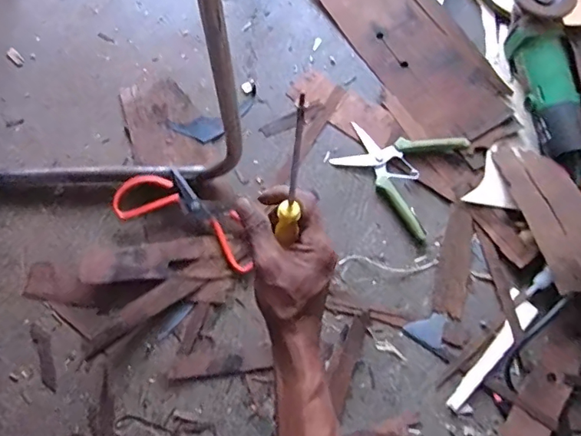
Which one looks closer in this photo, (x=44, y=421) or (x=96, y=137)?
(x=44, y=421)

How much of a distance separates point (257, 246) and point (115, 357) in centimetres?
29.3

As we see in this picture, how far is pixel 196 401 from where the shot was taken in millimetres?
584

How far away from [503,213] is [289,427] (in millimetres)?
404

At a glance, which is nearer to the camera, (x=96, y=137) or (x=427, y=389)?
(x=427, y=389)

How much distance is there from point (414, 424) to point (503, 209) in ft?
0.937

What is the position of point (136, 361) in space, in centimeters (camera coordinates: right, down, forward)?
(-18.7, 17.1, 59.7)

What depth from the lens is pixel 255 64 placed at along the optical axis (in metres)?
0.725

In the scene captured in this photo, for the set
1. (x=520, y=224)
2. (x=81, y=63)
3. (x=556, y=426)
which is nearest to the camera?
(x=556, y=426)

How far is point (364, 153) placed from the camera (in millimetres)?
666

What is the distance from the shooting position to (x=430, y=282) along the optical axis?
618 mm

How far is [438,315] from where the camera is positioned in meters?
0.605

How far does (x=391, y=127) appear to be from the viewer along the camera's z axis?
680 mm

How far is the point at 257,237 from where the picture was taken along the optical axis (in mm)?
423

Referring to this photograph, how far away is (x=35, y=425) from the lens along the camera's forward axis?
58.0 cm

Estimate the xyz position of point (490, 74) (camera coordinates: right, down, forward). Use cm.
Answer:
(29.6, -21.4, 70.4)

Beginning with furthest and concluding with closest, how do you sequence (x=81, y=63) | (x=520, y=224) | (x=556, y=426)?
(x=81, y=63)
(x=520, y=224)
(x=556, y=426)

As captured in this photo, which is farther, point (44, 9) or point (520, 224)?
point (44, 9)

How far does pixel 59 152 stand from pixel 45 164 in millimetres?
25

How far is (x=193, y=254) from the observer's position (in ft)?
2.041

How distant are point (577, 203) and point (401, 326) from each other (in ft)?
0.869

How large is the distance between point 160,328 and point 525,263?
0.460 meters

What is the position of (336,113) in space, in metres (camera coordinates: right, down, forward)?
(0.066, -0.151, 0.688)
